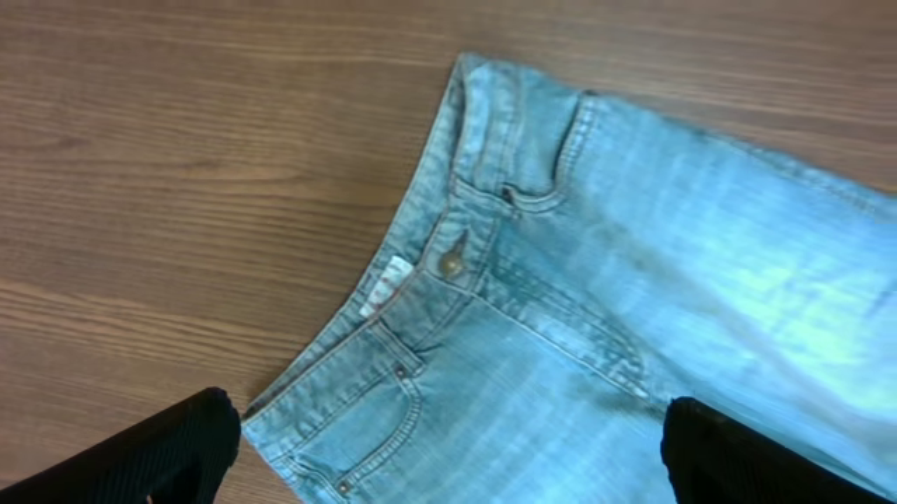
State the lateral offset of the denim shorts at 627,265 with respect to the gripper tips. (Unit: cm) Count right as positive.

12.6

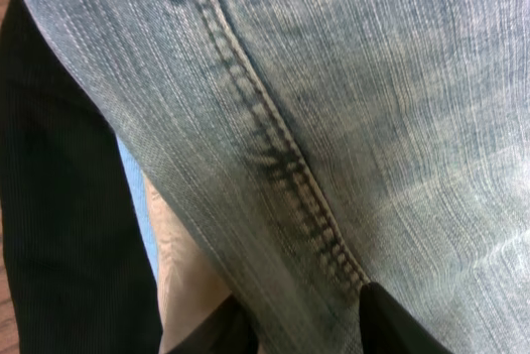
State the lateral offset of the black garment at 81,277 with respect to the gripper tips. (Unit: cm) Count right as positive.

-8.6

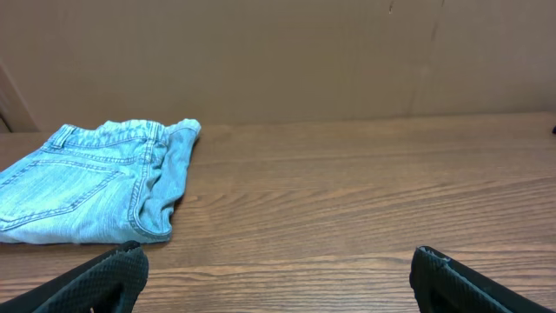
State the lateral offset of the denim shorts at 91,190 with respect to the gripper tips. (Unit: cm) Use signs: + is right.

-23.5

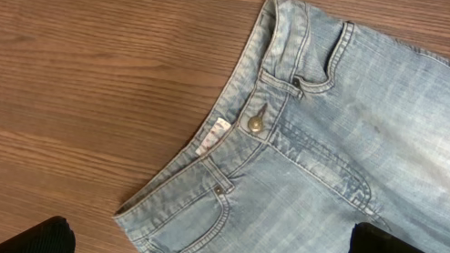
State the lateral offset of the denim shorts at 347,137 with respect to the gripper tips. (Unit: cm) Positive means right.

15.7

